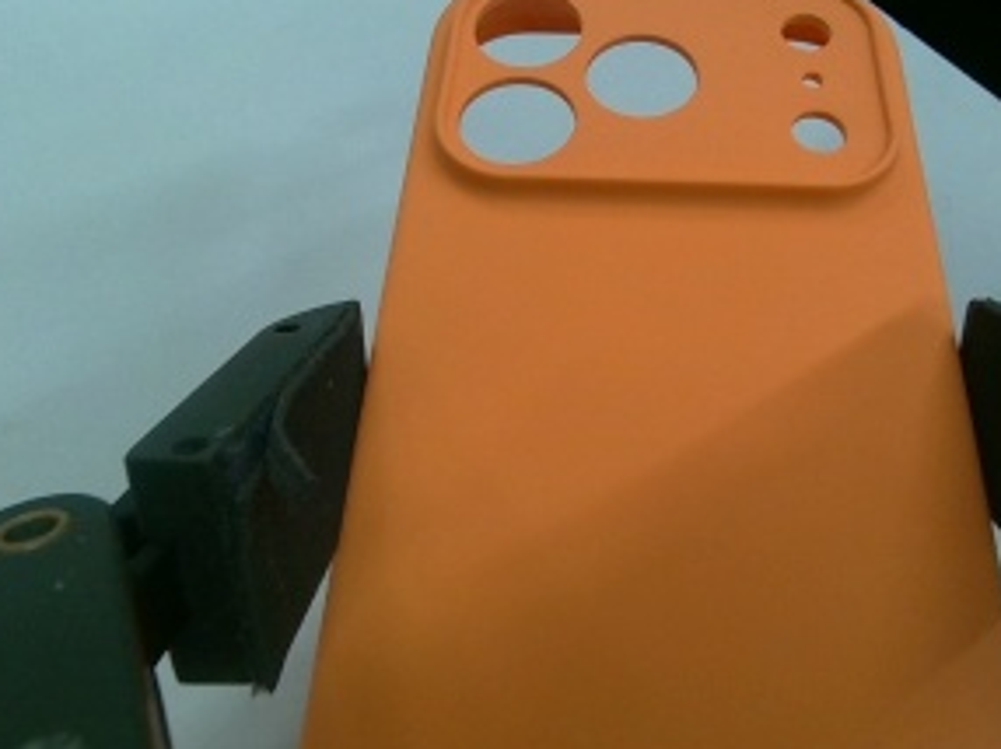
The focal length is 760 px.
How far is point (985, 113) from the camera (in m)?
0.38
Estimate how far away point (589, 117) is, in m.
0.10
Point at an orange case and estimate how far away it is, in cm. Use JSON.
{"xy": [666, 565], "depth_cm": 7.5}
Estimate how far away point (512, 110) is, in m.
0.24
